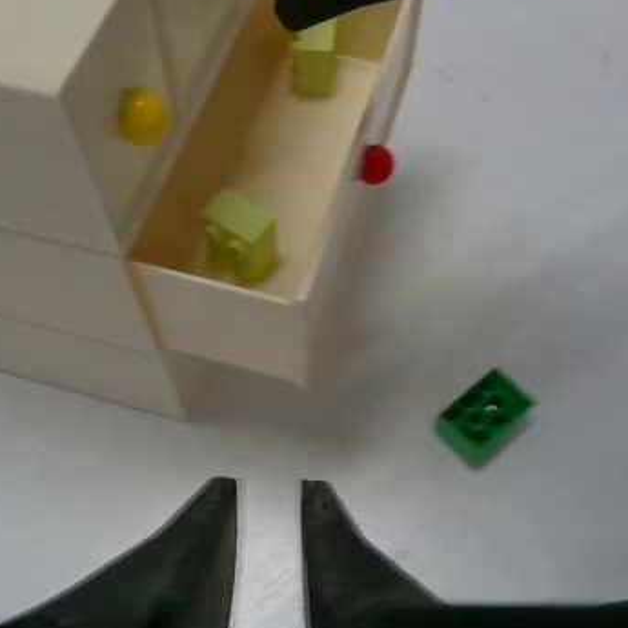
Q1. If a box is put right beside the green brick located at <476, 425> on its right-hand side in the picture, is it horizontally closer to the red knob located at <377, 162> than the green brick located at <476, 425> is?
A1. No.

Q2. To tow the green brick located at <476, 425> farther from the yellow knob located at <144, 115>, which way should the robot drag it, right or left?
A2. Right.

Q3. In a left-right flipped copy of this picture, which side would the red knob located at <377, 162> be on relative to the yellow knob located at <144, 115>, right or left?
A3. Left.

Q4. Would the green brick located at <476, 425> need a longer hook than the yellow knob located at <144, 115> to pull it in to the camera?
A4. Yes.

